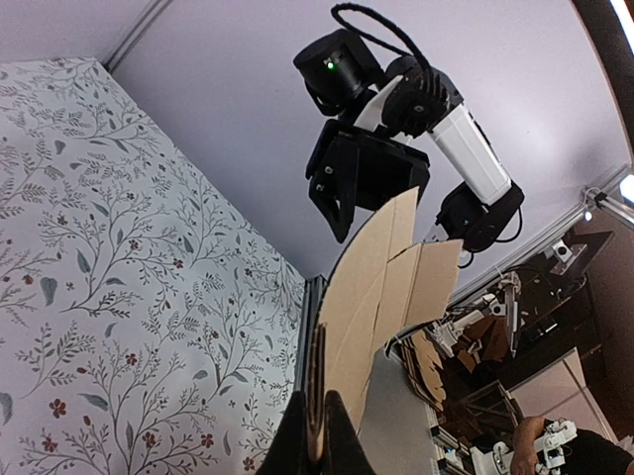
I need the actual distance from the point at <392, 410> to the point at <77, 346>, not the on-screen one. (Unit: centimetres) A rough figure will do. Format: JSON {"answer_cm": 69}
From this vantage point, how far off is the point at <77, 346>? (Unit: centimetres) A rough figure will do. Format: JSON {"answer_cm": 26}
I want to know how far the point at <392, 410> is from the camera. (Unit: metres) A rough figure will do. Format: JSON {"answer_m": 0.71}
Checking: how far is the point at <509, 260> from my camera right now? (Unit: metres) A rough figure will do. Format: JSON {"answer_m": 0.81}
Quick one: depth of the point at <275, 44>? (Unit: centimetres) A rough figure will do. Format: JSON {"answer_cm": 62}
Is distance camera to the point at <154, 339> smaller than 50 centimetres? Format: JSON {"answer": true}
